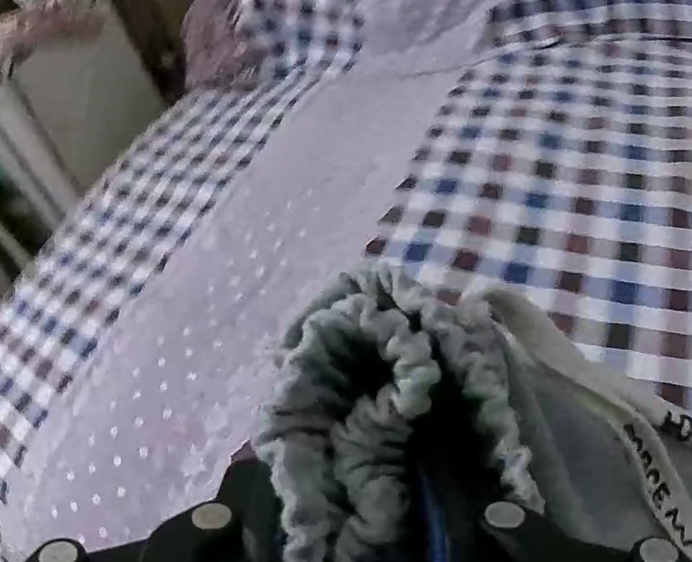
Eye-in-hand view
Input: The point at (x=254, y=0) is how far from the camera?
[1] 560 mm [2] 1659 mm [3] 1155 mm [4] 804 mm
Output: 4
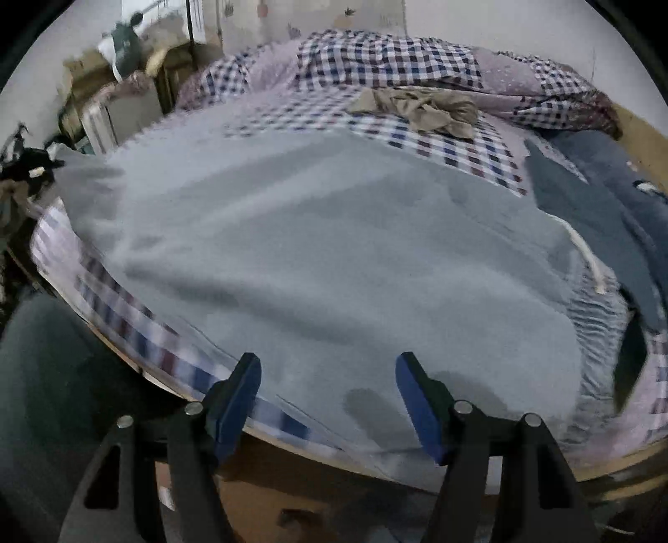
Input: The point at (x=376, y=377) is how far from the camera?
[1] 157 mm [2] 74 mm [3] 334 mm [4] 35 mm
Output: 1
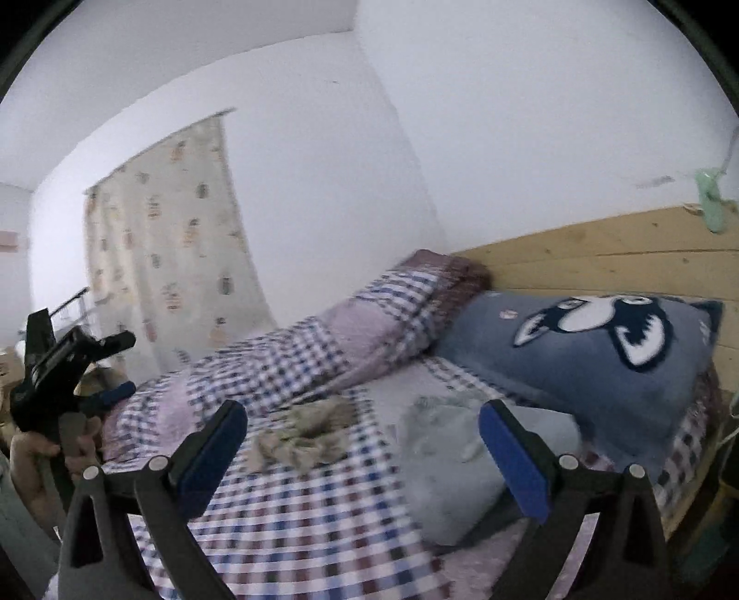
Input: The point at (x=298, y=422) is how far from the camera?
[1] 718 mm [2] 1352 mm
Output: 1
